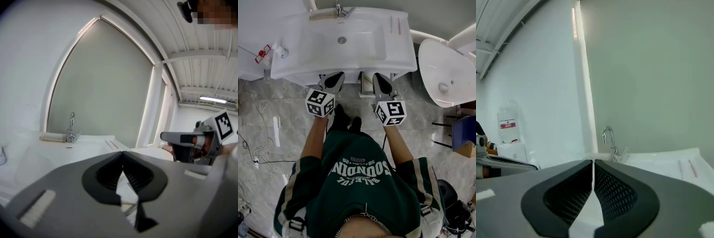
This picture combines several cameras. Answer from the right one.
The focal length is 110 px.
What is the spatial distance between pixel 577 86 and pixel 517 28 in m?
1.89

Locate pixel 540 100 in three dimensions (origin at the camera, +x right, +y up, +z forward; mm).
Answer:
(-563, 187, 1046)

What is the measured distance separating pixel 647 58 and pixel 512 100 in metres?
1.77

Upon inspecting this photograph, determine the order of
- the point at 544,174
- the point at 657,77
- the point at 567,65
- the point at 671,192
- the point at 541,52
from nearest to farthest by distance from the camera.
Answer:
the point at 671,192, the point at 544,174, the point at 657,77, the point at 567,65, the point at 541,52

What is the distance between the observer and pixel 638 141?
0.79 meters

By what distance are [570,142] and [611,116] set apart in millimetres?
401

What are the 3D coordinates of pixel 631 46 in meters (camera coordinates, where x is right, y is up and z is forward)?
(0.292, 0.567, 0.735)

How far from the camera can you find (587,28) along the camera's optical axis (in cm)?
89.2

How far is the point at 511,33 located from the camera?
139.2 cm

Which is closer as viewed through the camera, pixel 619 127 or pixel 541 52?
pixel 619 127

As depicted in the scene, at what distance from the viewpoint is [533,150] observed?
47.13 inches

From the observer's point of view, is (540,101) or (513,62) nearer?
(540,101)

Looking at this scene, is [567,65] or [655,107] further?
[567,65]

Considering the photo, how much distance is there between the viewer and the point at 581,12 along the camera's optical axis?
2.945 ft

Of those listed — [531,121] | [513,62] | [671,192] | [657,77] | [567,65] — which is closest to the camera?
[671,192]

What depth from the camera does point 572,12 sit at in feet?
2.61

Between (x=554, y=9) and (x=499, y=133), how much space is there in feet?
5.55

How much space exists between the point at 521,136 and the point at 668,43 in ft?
6.06

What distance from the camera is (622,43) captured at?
30.10 inches

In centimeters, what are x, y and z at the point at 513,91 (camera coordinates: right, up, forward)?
(-121.1, 38.5, 136.9)

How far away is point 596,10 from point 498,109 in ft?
5.51

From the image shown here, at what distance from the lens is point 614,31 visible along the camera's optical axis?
2.548 feet

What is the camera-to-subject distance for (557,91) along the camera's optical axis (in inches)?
36.10
